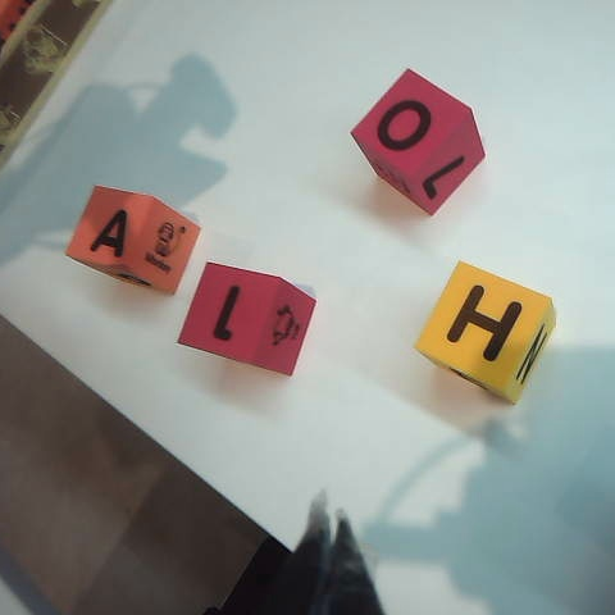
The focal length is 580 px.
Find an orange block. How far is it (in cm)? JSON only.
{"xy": [130, 236], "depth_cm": 36.4}
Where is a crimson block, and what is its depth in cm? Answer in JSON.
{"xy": [249, 317], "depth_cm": 32.1}
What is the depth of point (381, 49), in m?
0.41
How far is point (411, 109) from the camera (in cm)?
32.5
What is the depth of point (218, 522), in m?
1.15
